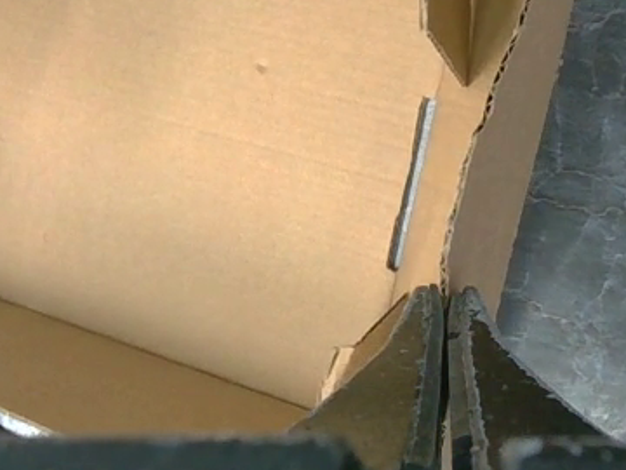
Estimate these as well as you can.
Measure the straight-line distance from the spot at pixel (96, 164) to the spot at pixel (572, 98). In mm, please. 180
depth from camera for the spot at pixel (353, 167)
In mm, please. 257
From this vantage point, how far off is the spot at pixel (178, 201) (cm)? 29.0
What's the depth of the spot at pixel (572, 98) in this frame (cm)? 22.5
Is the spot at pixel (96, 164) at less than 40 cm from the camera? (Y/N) Y
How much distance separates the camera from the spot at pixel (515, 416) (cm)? 8.1
